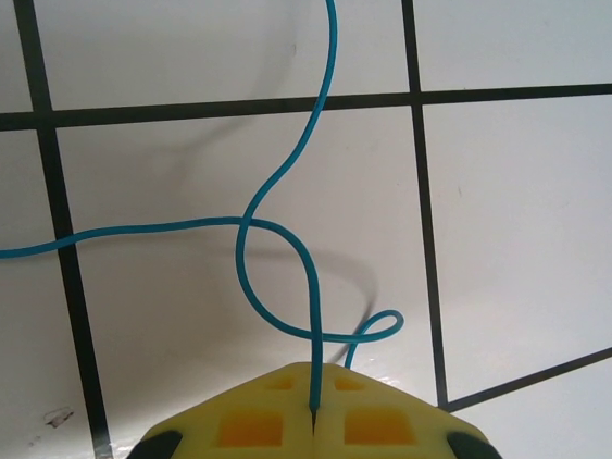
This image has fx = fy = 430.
<question>So is point (381, 159) further from the camera than 0.07 meters, would you say? Return a boolean.</question>
<answer>true</answer>
<question>How far are point (381, 159) and point (67, 71) from each other, in m?</question>
<answer>0.084 meters</answer>
<question>depth from camera for point (109, 79)
(Unit: m)</question>
<answer>0.102 meters</answer>
<question>Depth-wise, which is further back, point (556, 74) or point (278, 78)?</question>
<answer>point (556, 74)</answer>
<question>0.05 meters — is point (48, 405) closer than that to the camera? Return a boolean.</question>
<answer>false</answer>
<question>Estimate depth: point (67, 71). (Unit: m)</question>
<answer>0.099 meters</answer>
<question>How far are point (95, 132) and point (556, 74) from each other, in m?</question>
<answer>0.147 meters</answer>
